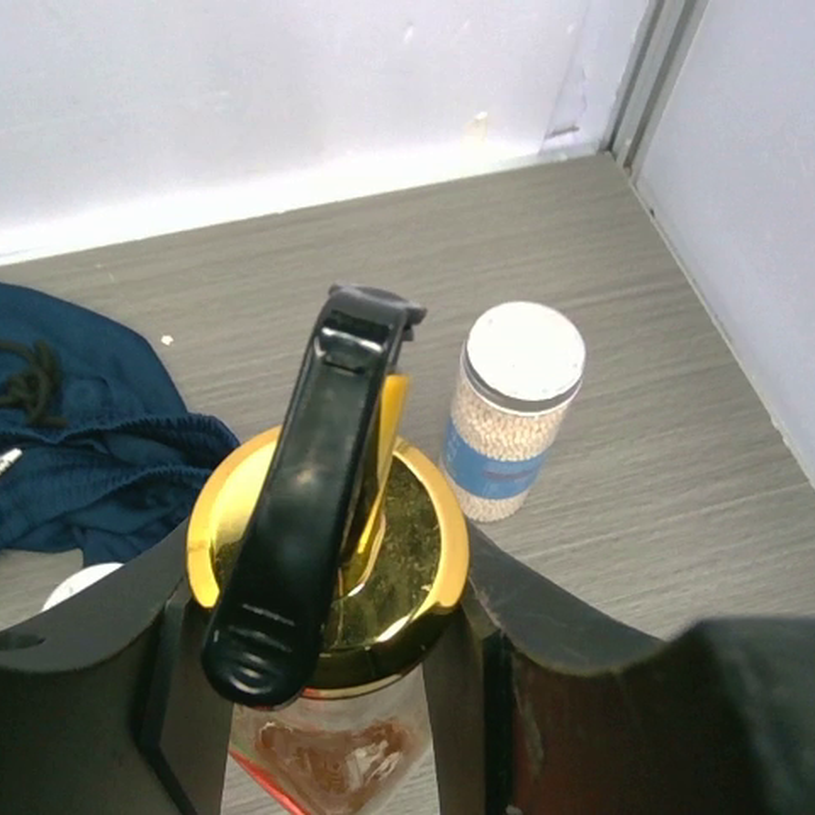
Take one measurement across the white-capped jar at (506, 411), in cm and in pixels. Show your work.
Actual size ≈ 5.4 cm
Edges: (456, 387), (554, 434)
Apparent size = √((554 - 456)² + (434 - 387)²) = 109 px
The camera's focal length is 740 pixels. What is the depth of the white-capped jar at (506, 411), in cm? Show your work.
Distance = focal length · actual size / apparent size = 740 · 5.4 / 109 = 36.7 cm
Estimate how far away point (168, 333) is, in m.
0.542
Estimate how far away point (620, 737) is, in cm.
4.6
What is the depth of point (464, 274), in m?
0.565
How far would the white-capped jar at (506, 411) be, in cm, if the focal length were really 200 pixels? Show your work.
Distance = focal length · actual size / apparent size = 200 · 5.4 / 109 = 9.9 cm
